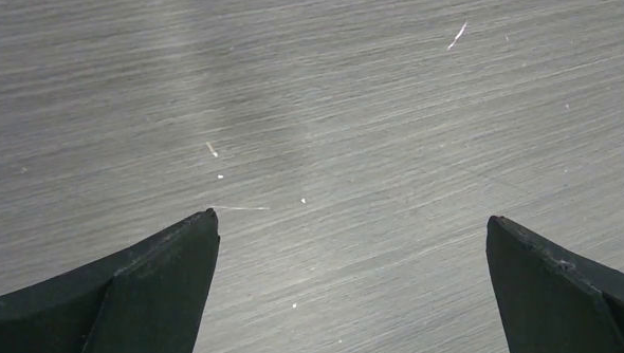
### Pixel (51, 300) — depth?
0.081 metres

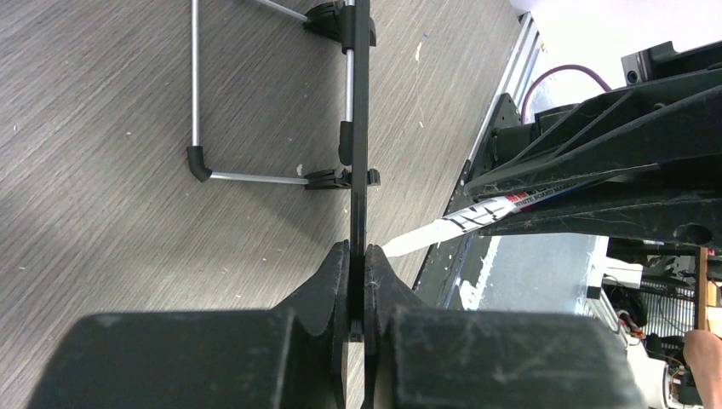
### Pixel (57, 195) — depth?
0.212 metres

